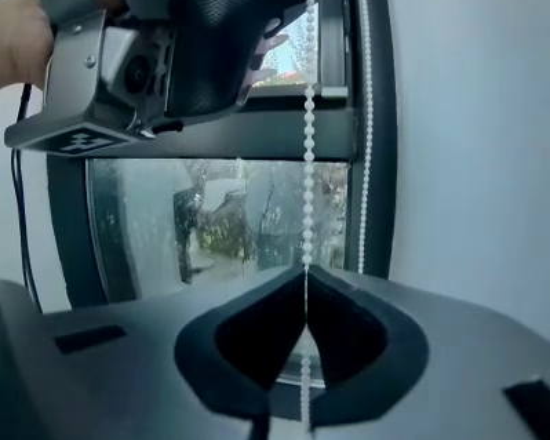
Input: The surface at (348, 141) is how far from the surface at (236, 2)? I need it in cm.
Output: 20.1 centimeters.
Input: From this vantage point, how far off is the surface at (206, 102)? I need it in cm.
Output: 10.2 centimeters.
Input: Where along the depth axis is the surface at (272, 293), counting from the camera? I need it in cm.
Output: 8.9 centimeters.
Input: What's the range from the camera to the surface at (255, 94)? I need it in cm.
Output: 23.2 centimeters.
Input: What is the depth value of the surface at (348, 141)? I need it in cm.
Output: 23.1 centimeters.
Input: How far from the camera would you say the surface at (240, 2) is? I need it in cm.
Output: 6.6 centimeters.
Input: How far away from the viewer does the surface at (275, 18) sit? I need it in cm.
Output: 7.8 centimeters.
